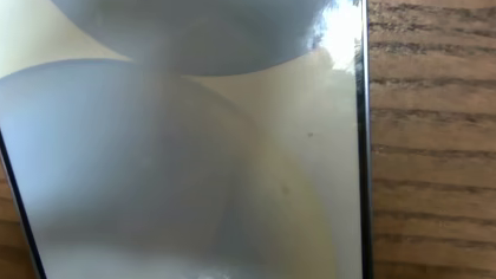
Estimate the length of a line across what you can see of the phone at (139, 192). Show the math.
Actual size: about 7.6 cm
Opposite edges: (14, 195), (368, 189)
Apparent size = sqrt((368 - 14)^2 + (195 - 189)^2) = 354 px
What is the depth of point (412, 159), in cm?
8.4
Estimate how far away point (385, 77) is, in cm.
7.9
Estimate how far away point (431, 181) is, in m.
0.085
